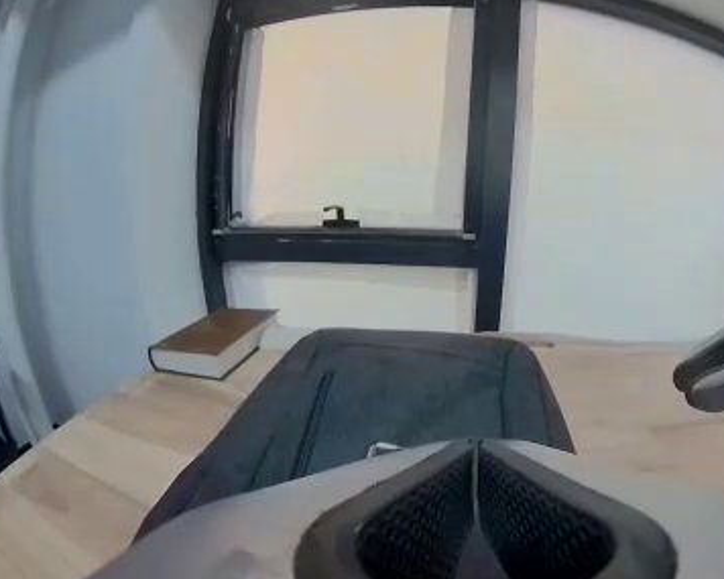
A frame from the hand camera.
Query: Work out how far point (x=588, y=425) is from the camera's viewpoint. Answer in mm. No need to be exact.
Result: 291
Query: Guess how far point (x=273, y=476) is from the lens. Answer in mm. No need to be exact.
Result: 234
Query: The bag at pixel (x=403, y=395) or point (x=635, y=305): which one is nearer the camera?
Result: bag at pixel (x=403, y=395)
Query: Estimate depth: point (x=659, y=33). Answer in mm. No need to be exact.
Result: 499
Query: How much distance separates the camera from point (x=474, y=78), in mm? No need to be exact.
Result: 689
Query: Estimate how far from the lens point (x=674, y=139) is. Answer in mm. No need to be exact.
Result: 571
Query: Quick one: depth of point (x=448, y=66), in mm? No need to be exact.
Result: 763
